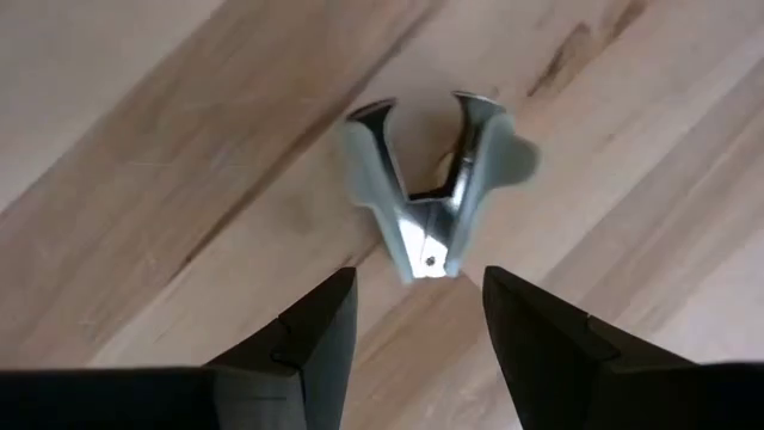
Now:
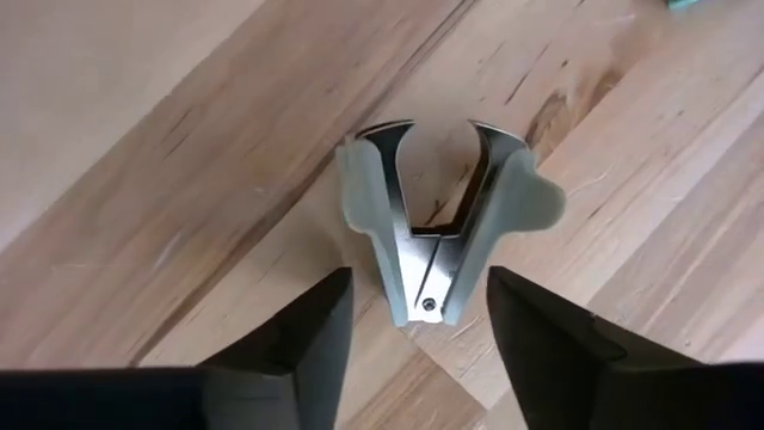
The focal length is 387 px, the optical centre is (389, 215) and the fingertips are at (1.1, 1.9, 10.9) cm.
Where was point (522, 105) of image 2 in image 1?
[550, 34]
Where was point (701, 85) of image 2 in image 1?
[716, 18]
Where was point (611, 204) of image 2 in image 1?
[624, 132]
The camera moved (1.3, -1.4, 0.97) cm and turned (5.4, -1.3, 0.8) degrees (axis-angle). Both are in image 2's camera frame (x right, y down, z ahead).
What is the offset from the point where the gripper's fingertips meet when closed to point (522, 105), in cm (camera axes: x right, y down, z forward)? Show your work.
Same point in image 1: (550, 34)
Lens distortion: small
Corrected for the turn = (550, 34) rotated by (-5.4, 1.3, -0.8) degrees = (552, 73)
Shift in y = 73 - 105 = -32 px
Pixels from centre = 73 - 215 = -142 px
Depth = (focal length · move down - pixels from centre · move ahead) / shift = (387 · (-1.4) - (-142) · 0.97) / (-32) = (-541.8 - (-137.74)) / (-32) = -404.06 / (-32) = 12.6 cm
Right of the camera = (x - centre x) · depth / focal length = (522 - 389) · 12.6 / 387 = 4.3 cm
Down from the camera = (y - centre y) · depth / focal length = (105 - 215) · 12.6 / 387 = -3.6 cm
Offset = (right, down, depth) - fingertips = (4.3, -3.6, 12.6) - (1.1, 1.9, 10.9) = (3.2, -5.5, 1.7) cm
Between the fingers? no
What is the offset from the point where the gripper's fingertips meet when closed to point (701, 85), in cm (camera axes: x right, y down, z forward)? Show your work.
Same point in image 1: (716, 18)
Lens distortion: small
Corrected for the turn = (716, 18) rotated by (-5.4, 1.3, -0.8) degrees = (714, 54)
Shift in y = 54 - 85 = -31 px
Pixels from centre = 54 - 215 = -161 px
Depth = (focal length · move down - pixels from centre · move ahead) / shift = (387 · (-1.4) - (-161) · 0.97) / (-31) = (-541.8 - (-156.17)) / (-31) = -385.63 / (-31) = 12.4 cm
Right of the camera ≈ 10.1 cm
Down from the camera ≈ -4.3 cm
Offset = (right, down, depth) - fingertips = (10.1, -4.3, 12.4) - (1.1, 1.9, 10.9) = (9.0, -6.2, 1.5) cm
Between the fingers? no
